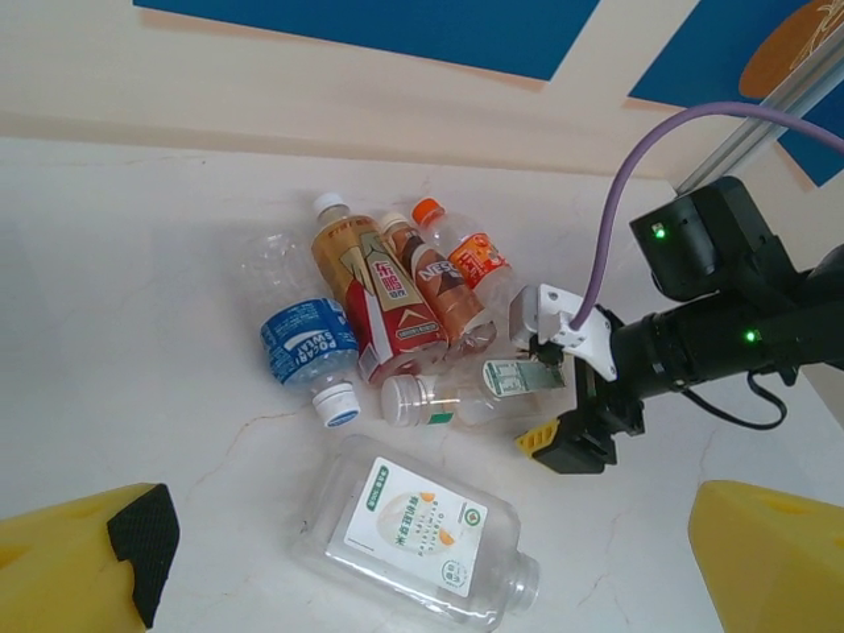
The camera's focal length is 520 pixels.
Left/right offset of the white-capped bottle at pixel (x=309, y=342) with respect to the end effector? left by 8.5 cm
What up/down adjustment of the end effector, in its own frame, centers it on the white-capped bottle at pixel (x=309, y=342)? down by 10.6 cm
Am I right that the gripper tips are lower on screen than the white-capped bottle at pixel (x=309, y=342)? yes
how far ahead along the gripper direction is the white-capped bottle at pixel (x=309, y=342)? 25.7 cm
